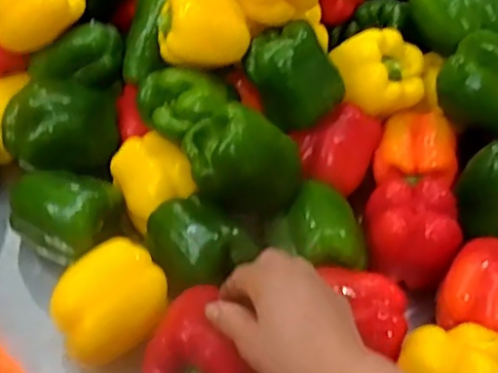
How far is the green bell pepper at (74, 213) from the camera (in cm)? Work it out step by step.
Edge pixels: (9, 217), (125, 217)
Actual size ≈ 11.5 cm
Size in the image = 125 - 9 = 116 px
Focal length ≈ 640 px
Depth = focal length × actual size / size in the image = 640 × 11.5 / 116 = 63.4 cm
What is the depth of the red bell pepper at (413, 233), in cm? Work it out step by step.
Edge pixels: (421, 178), (420, 289)
Actual size ≈ 10.6 cm
Size in the image = √((421 - 420)² + (289 - 178)²) = 111 px
Depth = focal length × actual size / size in the image = 640 × 10.6 / 111 = 61.1 cm
